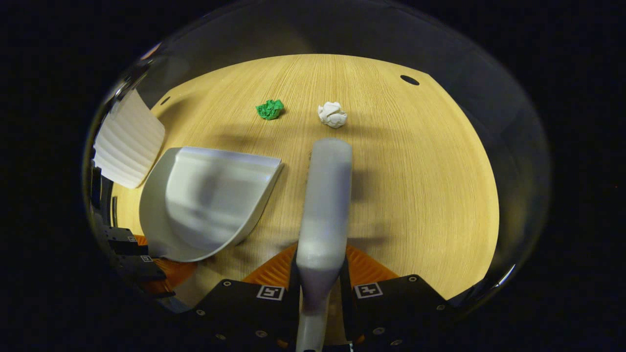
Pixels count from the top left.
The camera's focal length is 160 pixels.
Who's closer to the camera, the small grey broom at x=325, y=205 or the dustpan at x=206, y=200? Should be the small grey broom.
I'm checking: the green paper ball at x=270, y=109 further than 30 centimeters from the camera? no
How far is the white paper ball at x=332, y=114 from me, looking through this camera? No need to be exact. About 19 centimeters.
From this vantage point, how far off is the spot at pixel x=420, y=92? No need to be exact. That's 25 centimeters.
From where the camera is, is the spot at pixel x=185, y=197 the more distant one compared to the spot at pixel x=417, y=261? yes
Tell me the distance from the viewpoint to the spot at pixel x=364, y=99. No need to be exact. The depth is 24 centimeters.
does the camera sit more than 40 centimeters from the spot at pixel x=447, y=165 no
